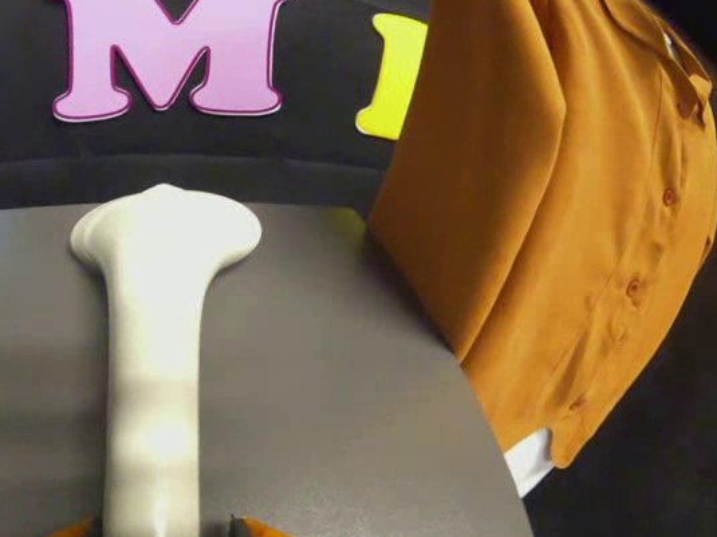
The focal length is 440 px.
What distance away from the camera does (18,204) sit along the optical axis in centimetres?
53.9

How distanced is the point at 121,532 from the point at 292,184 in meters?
0.70

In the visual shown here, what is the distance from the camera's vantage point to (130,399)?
0.14 metres

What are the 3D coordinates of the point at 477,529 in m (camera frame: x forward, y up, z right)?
(0.168, -0.128, 0.071)

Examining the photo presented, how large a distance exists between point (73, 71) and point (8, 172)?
211 millimetres

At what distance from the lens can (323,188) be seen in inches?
30.59

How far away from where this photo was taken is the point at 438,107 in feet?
0.81

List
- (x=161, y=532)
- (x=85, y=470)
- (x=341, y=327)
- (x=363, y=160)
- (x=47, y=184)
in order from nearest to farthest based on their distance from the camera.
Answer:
(x=161, y=532) → (x=85, y=470) → (x=341, y=327) → (x=47, y=184) → (x=363, y=160)

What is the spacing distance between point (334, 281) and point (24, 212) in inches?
9.18

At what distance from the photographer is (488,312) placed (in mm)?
259

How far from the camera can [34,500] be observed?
108 mm

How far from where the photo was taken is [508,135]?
0.685ft

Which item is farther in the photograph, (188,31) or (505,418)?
(188,31)

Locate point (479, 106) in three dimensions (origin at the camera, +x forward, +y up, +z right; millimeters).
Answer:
(214, 97, 73)

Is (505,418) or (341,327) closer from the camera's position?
(341,327)

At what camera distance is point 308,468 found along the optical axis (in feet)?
0.56

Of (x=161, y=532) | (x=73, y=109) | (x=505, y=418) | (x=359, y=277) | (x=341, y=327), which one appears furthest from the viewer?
(x=73, y=109)

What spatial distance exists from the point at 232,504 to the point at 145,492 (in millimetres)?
46

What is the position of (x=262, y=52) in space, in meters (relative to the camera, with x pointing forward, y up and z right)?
(0.585, 0.377, -0.102)

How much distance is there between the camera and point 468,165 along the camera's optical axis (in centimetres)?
23.3

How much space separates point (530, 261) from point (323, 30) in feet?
1.82

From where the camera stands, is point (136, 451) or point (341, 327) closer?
point (136, 451)

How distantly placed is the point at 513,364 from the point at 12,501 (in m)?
0.31
